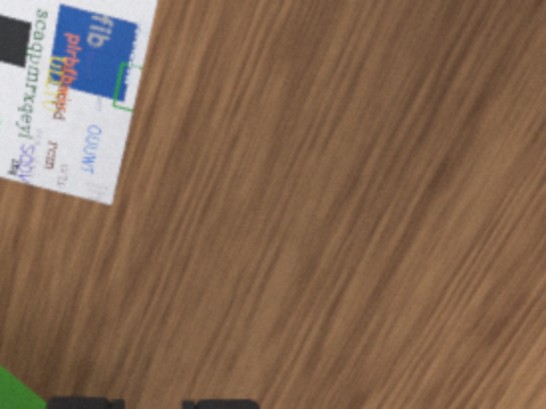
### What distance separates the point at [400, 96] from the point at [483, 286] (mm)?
Estimated: 64 mm.

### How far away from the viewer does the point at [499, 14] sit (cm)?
Looks like 23 cm.

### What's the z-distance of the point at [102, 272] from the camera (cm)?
Somewhere near 28 cm.

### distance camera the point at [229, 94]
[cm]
About 25 cm.

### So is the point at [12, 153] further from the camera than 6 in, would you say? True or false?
True

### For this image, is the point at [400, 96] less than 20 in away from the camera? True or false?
True

